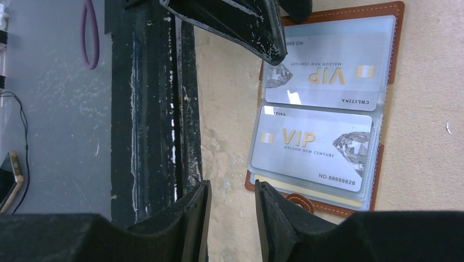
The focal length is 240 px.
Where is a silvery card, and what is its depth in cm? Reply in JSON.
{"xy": [311, 147], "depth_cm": 18.3}
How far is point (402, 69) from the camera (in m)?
0.169
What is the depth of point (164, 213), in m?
0.089
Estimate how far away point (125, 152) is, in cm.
30.4
